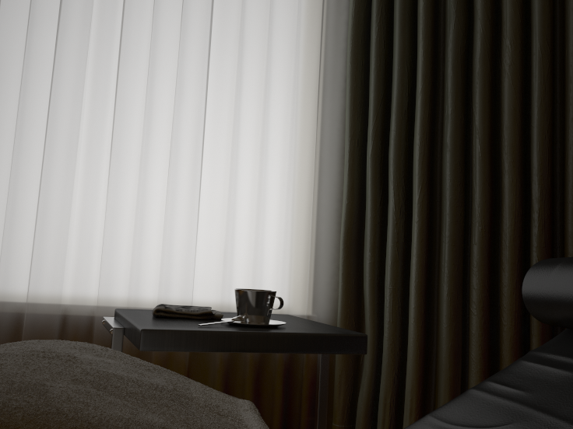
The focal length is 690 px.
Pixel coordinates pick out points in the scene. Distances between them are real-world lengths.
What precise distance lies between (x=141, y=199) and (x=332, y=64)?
2.93 feet

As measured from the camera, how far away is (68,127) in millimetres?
2438

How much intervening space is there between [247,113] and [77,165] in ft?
2.15

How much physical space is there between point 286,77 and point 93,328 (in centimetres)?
117

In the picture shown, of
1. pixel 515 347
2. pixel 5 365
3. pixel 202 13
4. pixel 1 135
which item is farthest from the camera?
pixel 202 13

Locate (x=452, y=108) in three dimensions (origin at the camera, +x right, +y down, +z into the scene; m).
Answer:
(0.55, -0.36, 2.29)

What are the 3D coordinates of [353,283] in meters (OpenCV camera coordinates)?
(0.24, 0.25, 2.50)

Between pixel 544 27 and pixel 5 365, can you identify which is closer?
pixel 5 365

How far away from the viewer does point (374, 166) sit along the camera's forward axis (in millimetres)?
2445

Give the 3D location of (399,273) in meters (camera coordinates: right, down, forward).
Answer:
(0.38, 0.20, 2.36)

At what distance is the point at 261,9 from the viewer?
2.63 metres

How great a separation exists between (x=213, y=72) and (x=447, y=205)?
1000mm

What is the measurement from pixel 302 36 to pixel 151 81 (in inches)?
24.0

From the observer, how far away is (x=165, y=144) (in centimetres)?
253

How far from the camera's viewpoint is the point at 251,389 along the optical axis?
2.49 meters

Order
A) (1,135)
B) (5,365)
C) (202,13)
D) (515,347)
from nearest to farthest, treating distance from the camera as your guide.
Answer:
1. (5,365)
2. (515,347)
3. (1,135)
4. (202,13)

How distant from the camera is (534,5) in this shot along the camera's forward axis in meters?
2.21

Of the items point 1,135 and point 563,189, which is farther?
point 1,135

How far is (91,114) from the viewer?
8.10 ft

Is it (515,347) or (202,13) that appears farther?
(202,13)

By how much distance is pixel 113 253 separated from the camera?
244 centimetres

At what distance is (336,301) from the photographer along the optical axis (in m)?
2.60

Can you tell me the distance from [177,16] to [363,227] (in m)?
1.06
